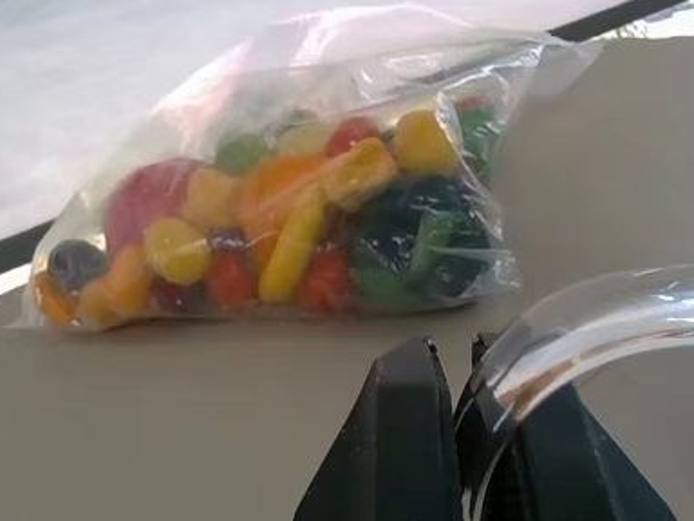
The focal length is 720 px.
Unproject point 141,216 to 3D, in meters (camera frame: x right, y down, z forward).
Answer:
(-0.097, -0.020, 0.346)

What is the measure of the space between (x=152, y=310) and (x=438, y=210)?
0.146 m

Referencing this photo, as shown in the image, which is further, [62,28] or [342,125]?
[62,28]

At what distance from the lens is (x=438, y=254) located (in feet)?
0.884

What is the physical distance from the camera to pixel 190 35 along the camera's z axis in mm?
712

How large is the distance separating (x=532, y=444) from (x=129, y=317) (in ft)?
1.000

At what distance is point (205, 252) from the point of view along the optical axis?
1.057ft

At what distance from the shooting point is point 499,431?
0.237 feet

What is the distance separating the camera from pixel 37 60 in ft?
2.129

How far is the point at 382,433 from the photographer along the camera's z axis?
7.1 centimetres

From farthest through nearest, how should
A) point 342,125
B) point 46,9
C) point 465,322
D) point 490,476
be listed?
point 46,9 > point 342,125 > point 465,322 > point 490,476

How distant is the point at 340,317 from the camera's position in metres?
0.302

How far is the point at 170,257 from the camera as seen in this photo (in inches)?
12.86

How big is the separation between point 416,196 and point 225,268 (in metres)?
0.092

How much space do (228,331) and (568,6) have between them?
813 millimetres

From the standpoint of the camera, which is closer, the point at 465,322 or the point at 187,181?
the point at 465,322

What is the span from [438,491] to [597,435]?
18mm

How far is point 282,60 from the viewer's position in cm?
47.0

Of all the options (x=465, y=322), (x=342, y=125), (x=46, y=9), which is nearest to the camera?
(x=465, y=322)

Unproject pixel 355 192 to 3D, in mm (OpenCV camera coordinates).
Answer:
(4, -28, 299)

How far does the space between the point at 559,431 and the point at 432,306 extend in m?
0.211

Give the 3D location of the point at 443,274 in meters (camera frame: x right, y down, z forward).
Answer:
(0.037, 0.006, 0.268)
